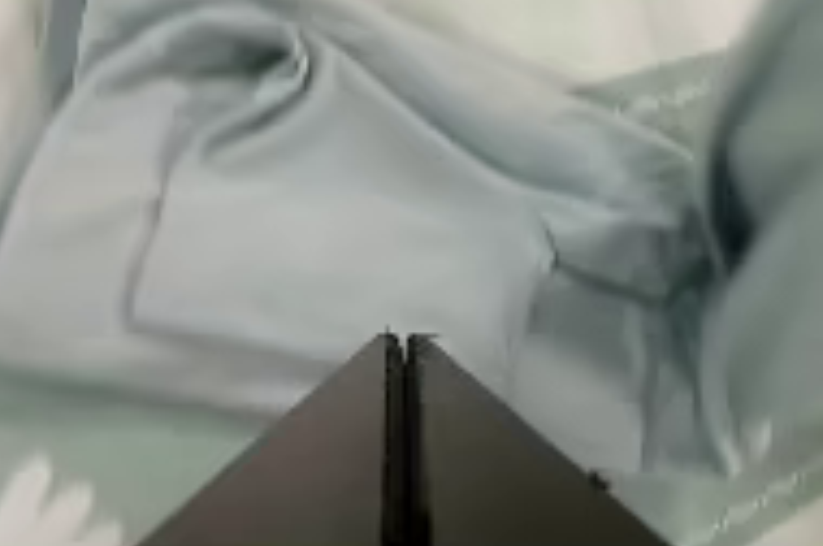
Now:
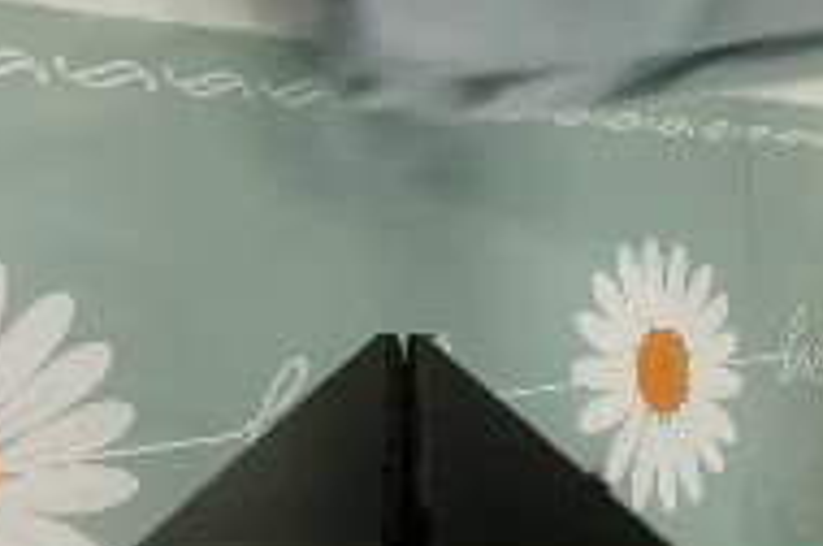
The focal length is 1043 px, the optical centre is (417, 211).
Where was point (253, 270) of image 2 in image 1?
[195, 415]
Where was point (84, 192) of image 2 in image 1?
[29, 408]
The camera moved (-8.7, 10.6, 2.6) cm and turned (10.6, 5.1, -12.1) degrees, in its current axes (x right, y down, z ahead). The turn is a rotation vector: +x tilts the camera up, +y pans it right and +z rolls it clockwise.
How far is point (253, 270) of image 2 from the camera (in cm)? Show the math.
In image 1: (195, 415)
Lens distortion: small
Without the rotation = (195, 415) rotated by (-10.6, -5.1, 12.1) degrees = (19, 565)
Shift in y = 565 - 270 = 295 px
Pixels from centre = 565 - 211 = 354 px
Depth = (focal length * move down - pixels from centre * move ahead) / shift = (1043 * 10.6 - 354 * 2.6) / 295 = (11055.8 - 920.4) / 295 = 10135.4 / 295 = 34.4 cm
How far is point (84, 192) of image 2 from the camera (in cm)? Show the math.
In image 1: (29, 408)
Lens distortion: small
Without the rotation = (29, 408) rotated by (-10.6, -5.1, 12.1) degrees = (-160, 523)
Shift in y = 523 - 192 = 331 px
Pixels from centre = 523 - 211 = 312 px
Depth = (focal length * move down - pixels from centre * move ahead) / shift = (1043 * 10.6 - 312 * 2.6) / 331 = (11055.8 - 811.2) / 331 = 10244.6 / 331 = 31.0 cm
